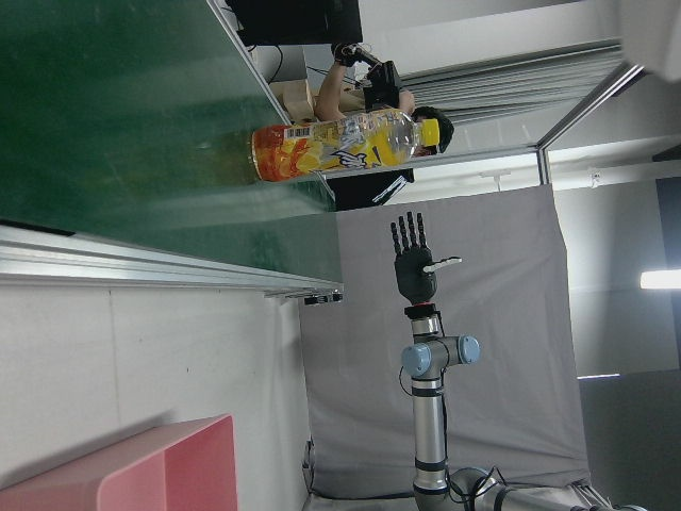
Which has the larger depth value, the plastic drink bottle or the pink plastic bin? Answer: The pink plastic bin
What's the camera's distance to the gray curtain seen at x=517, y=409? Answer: 1.656 meters
